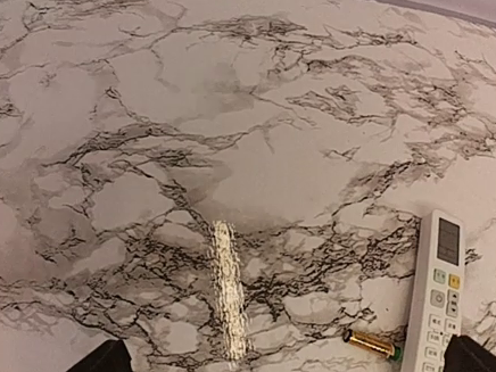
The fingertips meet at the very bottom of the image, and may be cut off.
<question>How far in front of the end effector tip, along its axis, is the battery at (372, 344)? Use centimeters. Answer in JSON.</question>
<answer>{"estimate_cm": 10.7}</answer>
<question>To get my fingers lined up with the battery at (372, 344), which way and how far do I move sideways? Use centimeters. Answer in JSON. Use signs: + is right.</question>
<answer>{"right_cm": 5.9}</answer>
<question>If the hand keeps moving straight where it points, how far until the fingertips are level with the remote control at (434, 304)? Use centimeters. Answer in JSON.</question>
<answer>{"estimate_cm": 12.0}</answer>
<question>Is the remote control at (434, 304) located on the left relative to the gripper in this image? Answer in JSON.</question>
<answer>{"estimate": false}</answer>
